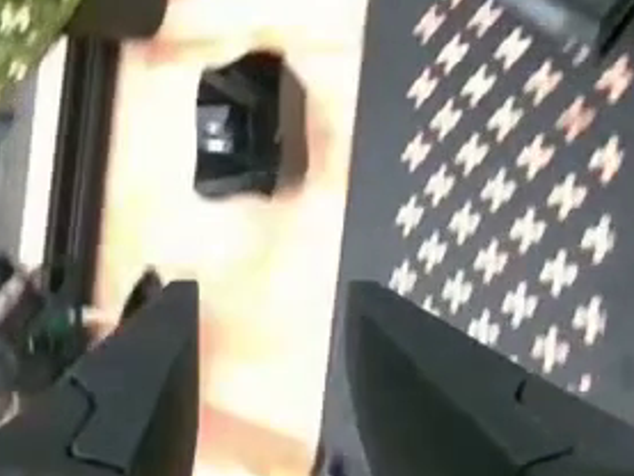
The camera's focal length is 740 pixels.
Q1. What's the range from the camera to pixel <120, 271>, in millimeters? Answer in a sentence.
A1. Looking through the camera, pixel <120, 271> is about 610 millimeters away.

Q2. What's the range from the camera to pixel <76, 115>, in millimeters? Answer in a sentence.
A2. Looking through the camera, pixel <76, 115> is about 657 millimeters away.

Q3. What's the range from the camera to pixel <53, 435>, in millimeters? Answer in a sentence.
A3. Looking through the camera, pixel <53, 435> is about 61 millimeters away.

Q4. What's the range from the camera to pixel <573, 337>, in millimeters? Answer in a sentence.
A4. Looking through the camera, pixel <573, 337> is about 159 millimeters away.

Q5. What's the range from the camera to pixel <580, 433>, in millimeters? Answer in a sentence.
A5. Looking through the camera, pixel <580, 433> is about 68 millimeters away.

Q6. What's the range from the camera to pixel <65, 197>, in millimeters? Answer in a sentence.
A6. Looking through the camera, pixel <65, 197> is about 665 millimeters away.

